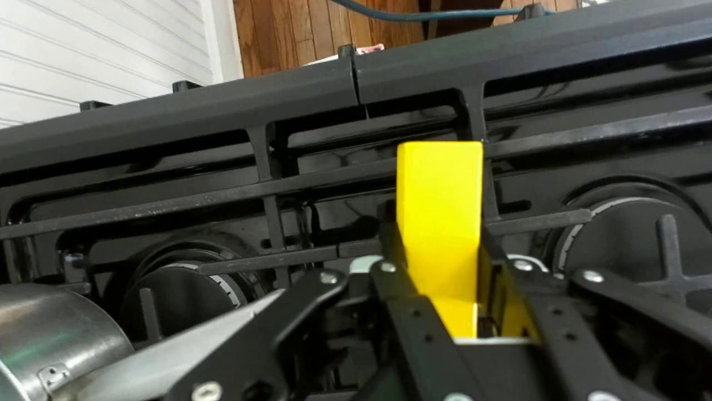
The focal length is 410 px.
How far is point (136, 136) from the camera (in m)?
0.295
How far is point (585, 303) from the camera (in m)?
0.117
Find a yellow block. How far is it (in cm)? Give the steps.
Location: (438, 187)
Edge pixels: (401, 237), (479, 239)
Span in the image = √((479 - 401)² + (239 - 237)²) = 78 px
Actual span ≈ 2.9 cm
Depth = focal length · actual span / span in the image = 410 · 2.9 / 78 = 15.2 cm
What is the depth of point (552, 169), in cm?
31.2
